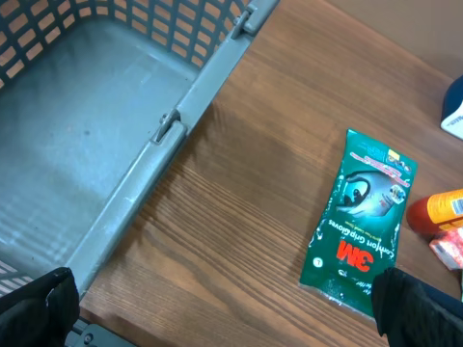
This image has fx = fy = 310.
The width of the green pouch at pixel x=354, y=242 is 12.7 cm.
